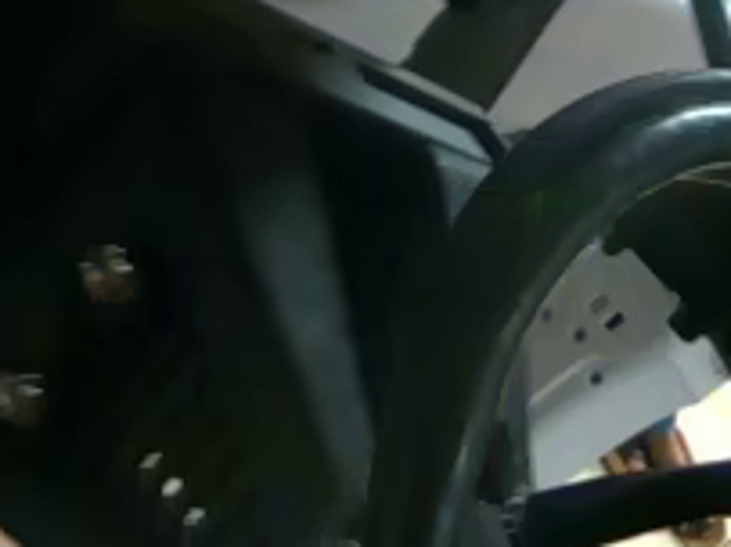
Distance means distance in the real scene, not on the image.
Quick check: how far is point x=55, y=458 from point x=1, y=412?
1.0 cm
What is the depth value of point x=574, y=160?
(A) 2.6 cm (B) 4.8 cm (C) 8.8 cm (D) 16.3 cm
C
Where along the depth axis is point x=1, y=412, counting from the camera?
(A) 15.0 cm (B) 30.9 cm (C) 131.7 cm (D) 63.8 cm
A
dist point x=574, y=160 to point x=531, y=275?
1.0 cm
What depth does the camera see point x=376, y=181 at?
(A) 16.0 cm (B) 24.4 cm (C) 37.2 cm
A
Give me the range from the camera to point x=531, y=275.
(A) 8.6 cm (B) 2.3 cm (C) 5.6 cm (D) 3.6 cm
A
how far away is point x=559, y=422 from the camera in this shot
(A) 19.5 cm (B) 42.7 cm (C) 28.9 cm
B
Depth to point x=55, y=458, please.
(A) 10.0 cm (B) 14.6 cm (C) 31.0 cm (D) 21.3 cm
B
